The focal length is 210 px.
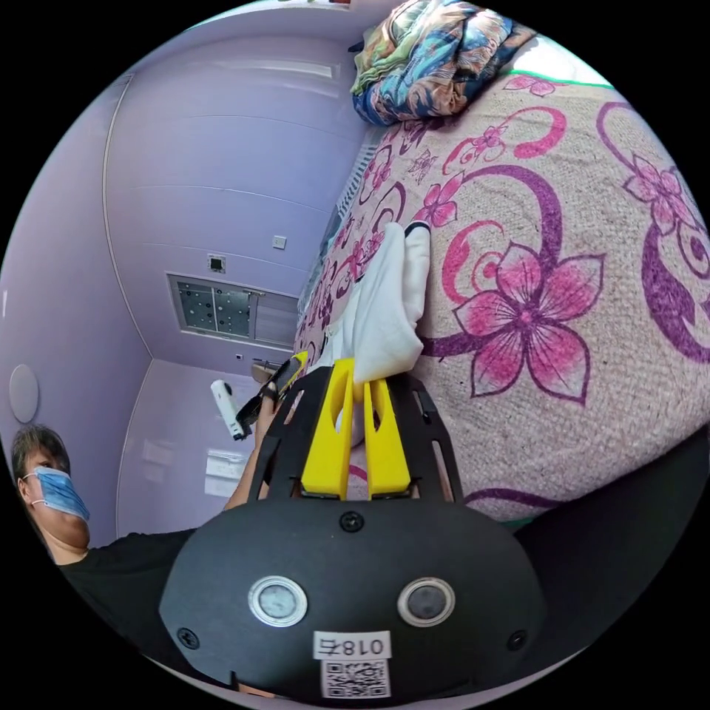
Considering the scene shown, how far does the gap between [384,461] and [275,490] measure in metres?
0.037

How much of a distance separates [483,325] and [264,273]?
177.9 cm

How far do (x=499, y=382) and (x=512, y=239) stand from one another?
0.388 ft

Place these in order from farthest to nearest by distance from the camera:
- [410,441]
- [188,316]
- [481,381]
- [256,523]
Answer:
[188,316]
[481,381]
[410,441]
[256,523]

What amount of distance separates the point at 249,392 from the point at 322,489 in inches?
118.21

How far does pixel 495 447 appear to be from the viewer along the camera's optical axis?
0.406 ft

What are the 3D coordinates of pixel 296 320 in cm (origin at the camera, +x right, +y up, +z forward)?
(-61.3, 42.9, 201.1)

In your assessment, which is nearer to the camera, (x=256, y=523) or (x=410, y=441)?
(x=256, y=523)

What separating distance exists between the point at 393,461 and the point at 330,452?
0.022m

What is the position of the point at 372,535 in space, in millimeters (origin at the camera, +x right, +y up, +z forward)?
(4, -42, 41)

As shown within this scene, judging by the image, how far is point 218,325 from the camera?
1.955 meters

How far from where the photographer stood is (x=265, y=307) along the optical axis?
72.10 inches

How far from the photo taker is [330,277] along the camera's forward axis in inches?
28.80

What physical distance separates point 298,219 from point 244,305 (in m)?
0.985

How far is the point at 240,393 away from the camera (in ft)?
8.433

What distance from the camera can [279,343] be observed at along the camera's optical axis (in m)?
2.285

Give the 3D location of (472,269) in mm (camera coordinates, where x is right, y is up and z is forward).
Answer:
(107, 87, 164)

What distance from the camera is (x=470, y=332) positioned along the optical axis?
15.7cm

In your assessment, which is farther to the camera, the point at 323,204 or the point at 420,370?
the point at 323,204

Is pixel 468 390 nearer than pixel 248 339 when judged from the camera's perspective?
Yes

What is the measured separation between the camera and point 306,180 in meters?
0.988

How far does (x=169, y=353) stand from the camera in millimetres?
2172

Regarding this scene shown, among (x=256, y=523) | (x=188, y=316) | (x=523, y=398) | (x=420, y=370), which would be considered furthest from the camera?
(x=188, y=316)
